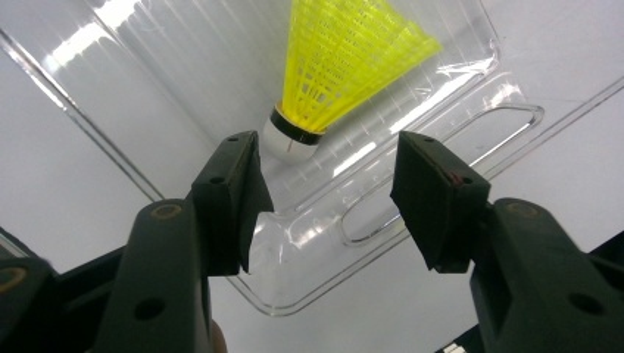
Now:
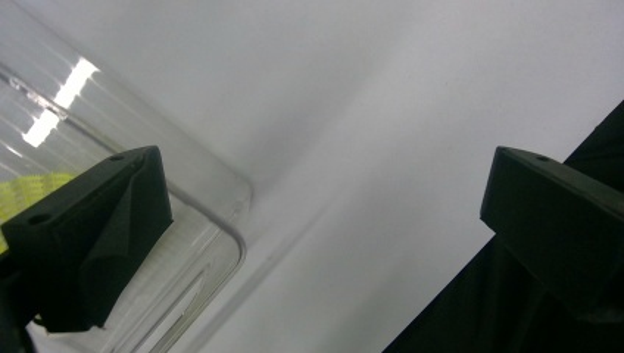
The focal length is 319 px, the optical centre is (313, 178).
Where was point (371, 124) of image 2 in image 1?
out of view
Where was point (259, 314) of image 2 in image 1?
hidden
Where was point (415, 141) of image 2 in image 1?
out of view
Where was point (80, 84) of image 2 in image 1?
out of view
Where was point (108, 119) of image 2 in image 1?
out of view
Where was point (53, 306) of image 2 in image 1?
on the gripper
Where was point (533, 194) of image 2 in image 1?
on the gripper
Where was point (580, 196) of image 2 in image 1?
on the gripper
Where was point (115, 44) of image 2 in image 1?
out of view
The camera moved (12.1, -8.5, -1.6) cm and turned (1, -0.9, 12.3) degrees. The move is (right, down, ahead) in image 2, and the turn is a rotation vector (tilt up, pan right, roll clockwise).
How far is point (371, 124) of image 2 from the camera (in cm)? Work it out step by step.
In image 1: out of view, so can't triangulate
Depth by eye ~ 18.5 cm
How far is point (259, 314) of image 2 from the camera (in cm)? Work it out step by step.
In image 1: hidden, so can't triangulate
Depth by eye ~ 20.7 cm
